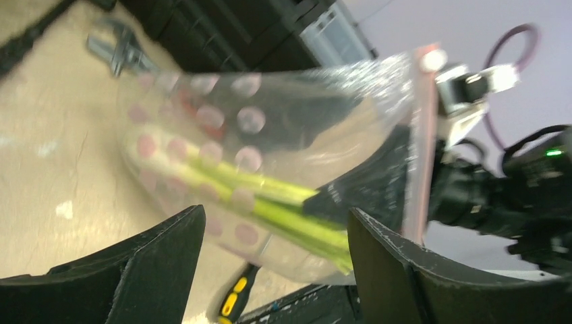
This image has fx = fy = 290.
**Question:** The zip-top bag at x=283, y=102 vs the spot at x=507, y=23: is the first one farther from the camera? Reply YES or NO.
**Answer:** NO

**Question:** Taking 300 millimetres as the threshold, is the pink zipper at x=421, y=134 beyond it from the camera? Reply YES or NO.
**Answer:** NO

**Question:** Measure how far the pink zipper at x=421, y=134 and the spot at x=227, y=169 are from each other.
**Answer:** ~180 millimetres

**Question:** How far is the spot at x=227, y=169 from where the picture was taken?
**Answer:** ~290 millimetres

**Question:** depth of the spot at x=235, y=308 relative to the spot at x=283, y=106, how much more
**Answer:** ~121 millimetres

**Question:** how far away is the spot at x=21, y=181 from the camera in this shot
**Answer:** ~297 millimetres

